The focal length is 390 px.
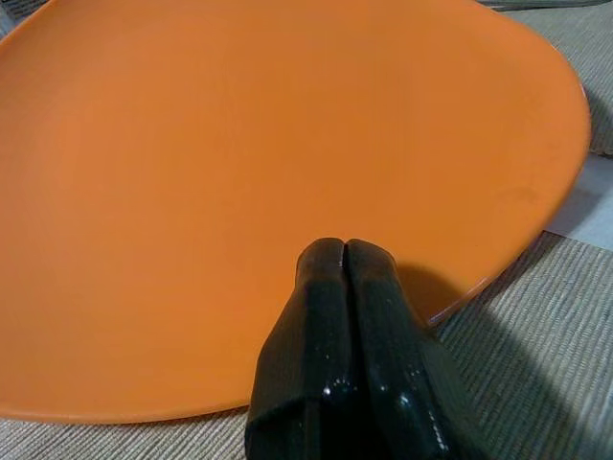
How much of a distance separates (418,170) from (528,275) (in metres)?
0.044

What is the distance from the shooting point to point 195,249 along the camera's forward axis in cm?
12.2

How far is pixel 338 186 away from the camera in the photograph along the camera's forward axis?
0.126 m

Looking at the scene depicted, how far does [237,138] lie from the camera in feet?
0.487

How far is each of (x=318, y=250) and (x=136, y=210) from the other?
82mm

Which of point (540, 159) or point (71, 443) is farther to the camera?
point (540, 159)

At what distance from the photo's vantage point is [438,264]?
0.332 feet

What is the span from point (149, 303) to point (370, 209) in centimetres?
7.1

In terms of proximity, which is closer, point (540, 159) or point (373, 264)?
point (373, 264)

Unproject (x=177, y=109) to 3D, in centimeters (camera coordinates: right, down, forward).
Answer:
(-5.7, -5.1, 16.7)

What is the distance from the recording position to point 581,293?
99 mm

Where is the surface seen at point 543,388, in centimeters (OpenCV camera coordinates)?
(5.2, 3.6, 8.5)

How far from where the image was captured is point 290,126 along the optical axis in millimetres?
147

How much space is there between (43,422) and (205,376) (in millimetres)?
43

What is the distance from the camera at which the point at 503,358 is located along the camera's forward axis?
0.298ft

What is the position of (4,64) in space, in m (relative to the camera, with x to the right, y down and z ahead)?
(-0.161, -0.086, 0.204)

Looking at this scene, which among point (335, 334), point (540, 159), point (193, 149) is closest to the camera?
point (335, 334)

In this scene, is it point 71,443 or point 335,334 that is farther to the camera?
point 71,443

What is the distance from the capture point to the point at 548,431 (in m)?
0.079

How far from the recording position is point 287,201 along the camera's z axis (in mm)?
126

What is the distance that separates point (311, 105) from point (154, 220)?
0.239 ft

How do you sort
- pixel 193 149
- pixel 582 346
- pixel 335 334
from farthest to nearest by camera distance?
pixel 193 149
pixel 582 346
pixel 335 334

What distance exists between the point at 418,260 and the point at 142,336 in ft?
0.256
